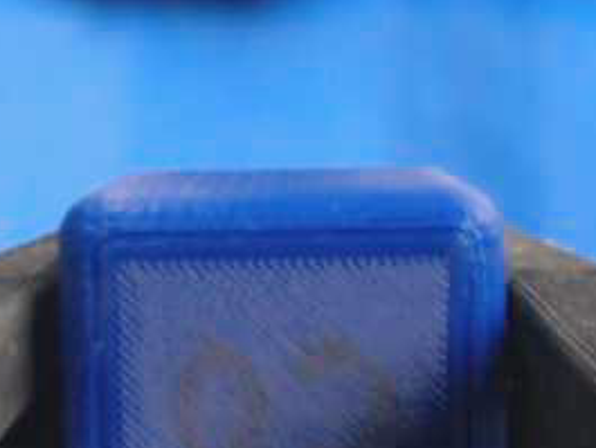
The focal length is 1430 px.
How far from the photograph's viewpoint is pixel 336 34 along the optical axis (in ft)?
1.954

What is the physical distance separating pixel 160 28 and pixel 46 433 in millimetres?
462

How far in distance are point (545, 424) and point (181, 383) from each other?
33 mm

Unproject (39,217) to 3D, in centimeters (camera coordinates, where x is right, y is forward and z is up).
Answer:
(-9.6, 53.2, 0.3)

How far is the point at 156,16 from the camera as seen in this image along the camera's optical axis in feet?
1.943

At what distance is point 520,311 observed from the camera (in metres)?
0.133

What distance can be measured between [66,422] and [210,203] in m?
0.024

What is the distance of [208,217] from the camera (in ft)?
0.420

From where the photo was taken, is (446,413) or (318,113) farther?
(318,113)

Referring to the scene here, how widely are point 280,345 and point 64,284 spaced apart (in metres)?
0.021

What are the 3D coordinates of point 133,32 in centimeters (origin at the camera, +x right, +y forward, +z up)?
(-6.8, 58.7, 7.9)

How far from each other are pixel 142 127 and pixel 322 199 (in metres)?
0.437

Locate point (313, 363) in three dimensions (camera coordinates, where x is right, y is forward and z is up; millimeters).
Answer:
(1, 129, -13)

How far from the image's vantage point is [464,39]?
0.600m

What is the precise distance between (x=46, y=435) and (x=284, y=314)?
0.029 meters

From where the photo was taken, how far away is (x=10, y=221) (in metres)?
0.529

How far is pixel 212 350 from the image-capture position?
129mm

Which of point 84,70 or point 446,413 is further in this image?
point 84,70

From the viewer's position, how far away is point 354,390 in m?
0.129

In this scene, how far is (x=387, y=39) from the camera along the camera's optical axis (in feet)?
1.957

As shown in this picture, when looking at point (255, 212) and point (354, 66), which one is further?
point (354, 66)
